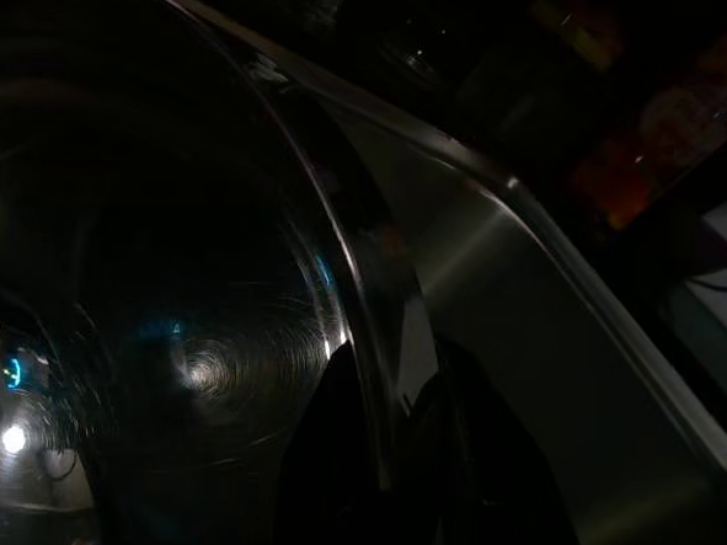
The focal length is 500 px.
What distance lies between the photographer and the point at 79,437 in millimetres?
136

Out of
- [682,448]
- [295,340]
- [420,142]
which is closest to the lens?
[295,340]

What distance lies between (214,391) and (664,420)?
1.267 feet

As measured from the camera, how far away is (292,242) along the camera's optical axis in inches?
4.33

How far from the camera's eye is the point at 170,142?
0.114 m

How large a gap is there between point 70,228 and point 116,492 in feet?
0.243

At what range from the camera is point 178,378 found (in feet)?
0.424

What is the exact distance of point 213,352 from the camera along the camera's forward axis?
0.125 meters

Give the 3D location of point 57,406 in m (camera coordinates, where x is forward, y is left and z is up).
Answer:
(0.137, 0.086, -0.038)

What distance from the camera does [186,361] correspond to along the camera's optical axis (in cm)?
12.8

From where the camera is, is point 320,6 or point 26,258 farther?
point 320,6

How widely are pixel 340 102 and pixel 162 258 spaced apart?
12.45 inches

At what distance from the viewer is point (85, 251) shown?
134mm

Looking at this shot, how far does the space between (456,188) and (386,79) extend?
12.0cm

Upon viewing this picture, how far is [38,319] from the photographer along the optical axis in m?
0.137

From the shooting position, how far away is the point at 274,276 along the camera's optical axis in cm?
11.6

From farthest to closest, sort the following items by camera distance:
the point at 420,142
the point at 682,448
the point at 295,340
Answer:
the point at 420,142 → the point at 682,448 → the point at 295,340

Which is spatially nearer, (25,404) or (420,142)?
(25,404)

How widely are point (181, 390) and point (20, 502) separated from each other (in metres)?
0.063

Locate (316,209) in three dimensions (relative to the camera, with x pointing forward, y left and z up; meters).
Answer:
(0.067, 0.006, 0.009)

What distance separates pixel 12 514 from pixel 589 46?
1.837 feet

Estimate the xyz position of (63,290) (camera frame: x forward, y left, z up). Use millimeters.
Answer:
(137, 84, -5)
